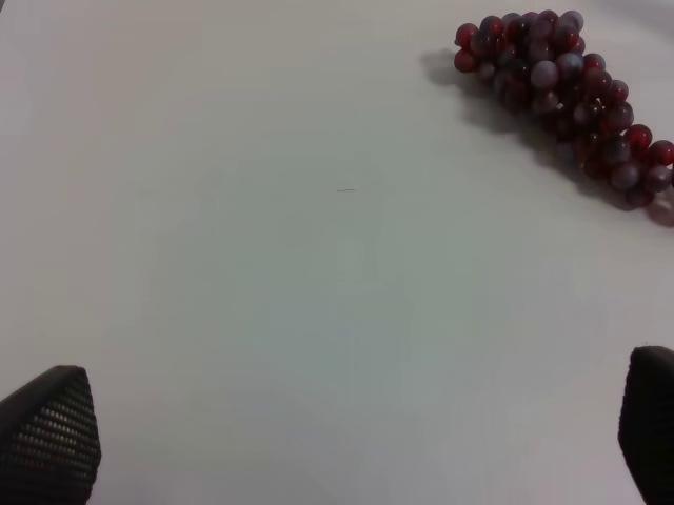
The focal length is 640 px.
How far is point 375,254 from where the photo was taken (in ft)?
1.405

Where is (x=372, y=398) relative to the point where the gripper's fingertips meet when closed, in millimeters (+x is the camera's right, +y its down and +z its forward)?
(15, 56, 253)

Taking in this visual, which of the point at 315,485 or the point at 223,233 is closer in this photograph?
the point at 315,485

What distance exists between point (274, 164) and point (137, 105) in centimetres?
12.4

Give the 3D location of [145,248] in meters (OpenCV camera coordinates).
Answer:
(-0.129, -0.003, 0.429)

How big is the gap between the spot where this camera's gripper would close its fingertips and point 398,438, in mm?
254

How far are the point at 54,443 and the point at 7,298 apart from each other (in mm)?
344

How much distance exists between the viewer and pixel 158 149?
47.7 centimetres

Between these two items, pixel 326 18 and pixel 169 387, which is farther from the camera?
pixel 326 18

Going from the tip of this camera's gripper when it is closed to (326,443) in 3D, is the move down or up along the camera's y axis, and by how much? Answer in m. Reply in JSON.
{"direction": "down", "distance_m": 0.078}

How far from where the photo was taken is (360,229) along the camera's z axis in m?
0.440

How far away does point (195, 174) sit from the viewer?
465 millimetres

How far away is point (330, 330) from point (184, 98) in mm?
233

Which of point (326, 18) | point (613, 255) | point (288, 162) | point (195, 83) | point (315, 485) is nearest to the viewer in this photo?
point (315, 485)

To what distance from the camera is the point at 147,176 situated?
1.519 ft

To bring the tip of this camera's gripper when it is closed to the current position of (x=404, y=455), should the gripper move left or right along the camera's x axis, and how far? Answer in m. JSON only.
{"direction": "right", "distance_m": 0.032}

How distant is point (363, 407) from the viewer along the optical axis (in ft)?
1.215

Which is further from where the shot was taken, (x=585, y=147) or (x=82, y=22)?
(x=82, y=22)

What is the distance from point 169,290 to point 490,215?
0.730 feet

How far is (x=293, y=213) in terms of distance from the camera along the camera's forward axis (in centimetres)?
44.7

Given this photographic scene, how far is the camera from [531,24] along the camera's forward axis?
48.6cm

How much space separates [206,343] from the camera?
0.391 metres

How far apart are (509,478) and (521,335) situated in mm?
88

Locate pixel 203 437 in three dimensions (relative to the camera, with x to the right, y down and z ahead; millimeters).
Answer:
(-76, 102, 360)

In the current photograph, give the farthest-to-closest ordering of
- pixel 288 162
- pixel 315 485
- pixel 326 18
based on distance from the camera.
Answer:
1. pixel 326 18
2. pixel 288 162
3. pixel 315 485

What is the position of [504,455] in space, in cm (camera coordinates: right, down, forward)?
(9.1, 11.1, 35.6)

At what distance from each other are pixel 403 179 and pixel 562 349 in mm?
161
